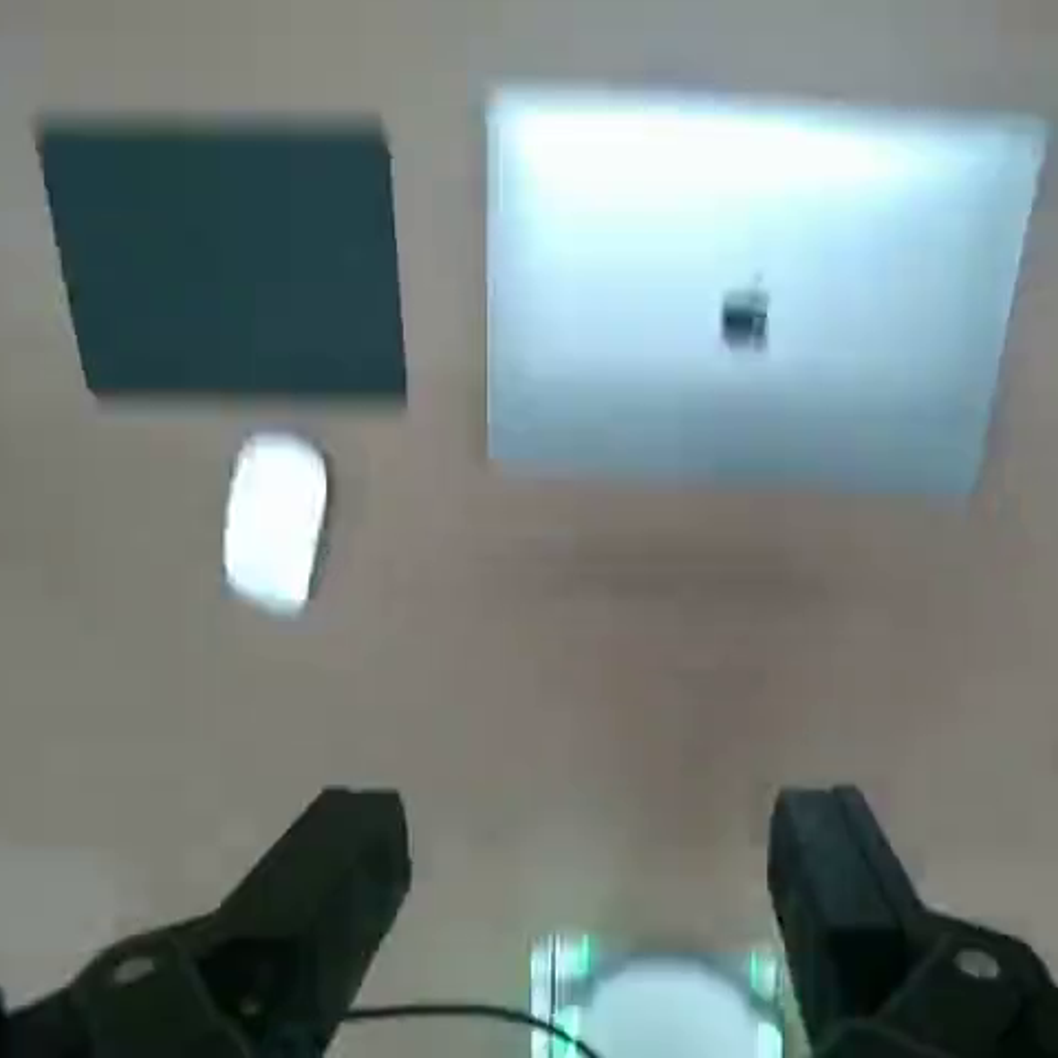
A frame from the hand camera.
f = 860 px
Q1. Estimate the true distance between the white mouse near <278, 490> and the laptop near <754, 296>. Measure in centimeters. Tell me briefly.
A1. It comes to 32.2 cm.

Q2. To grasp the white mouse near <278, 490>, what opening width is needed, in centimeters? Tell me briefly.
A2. Around 6.2 cm across.

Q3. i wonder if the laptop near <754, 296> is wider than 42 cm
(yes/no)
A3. No.

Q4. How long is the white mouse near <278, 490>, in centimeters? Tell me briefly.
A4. I'd guess 11.8 cm.

